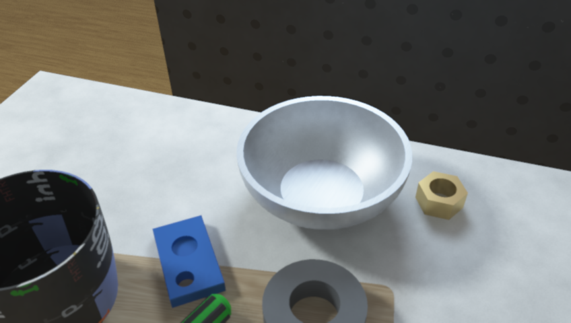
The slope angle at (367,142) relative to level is 52 deg.
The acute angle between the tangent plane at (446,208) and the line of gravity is 0 deg.
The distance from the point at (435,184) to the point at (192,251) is 8 in.
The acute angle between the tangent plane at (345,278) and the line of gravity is 90 deg.
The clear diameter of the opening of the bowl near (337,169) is 5 in.
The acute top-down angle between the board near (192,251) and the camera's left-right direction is 69 deg.
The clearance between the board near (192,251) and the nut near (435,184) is 6 in.
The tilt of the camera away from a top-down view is 47 deg.
